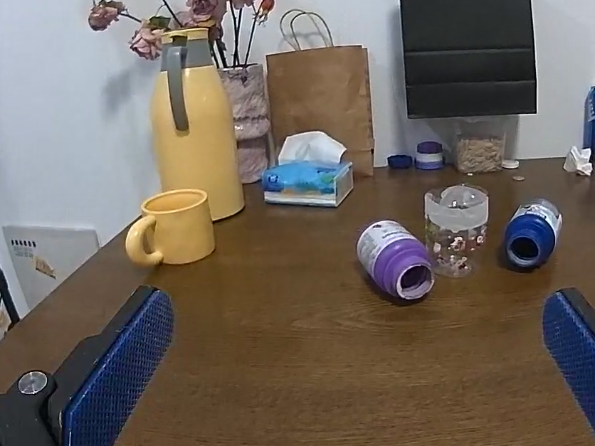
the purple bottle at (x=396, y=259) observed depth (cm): 42
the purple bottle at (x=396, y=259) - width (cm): 7
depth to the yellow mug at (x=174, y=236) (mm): 523
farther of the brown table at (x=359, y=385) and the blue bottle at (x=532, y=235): blue bottle
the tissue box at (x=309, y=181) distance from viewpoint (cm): 72
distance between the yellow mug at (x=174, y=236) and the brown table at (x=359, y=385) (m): 0.32
